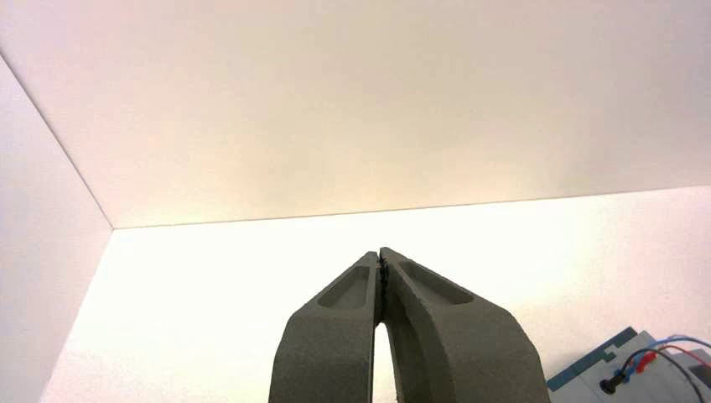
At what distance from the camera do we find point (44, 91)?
0.419 meters

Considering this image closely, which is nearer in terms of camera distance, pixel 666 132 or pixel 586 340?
pixel 586 340

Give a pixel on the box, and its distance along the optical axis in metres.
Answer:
[588,388], 0.376 metres

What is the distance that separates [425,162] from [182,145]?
0.355 m

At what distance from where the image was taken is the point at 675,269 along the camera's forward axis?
56.2 cm

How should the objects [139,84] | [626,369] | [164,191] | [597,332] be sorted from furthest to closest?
[164,191], [597,332], [139,84], [626,369]

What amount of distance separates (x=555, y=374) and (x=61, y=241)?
2.122 feet

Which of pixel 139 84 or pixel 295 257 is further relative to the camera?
pixel 295 257

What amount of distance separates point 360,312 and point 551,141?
0.606 m

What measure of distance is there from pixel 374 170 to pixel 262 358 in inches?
12.20

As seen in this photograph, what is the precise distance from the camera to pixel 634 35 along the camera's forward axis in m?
0.460

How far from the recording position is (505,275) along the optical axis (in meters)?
0.548

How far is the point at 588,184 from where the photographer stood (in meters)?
0.657

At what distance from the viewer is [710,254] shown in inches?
22.89

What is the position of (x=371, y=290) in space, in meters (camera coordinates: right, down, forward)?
(0.004, 0.019, 0.079)

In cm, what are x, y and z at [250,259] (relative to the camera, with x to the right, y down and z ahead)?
(-16.0, 8.3, 55.6)

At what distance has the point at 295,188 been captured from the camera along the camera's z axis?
0.574m

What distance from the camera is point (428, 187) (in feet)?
1.998
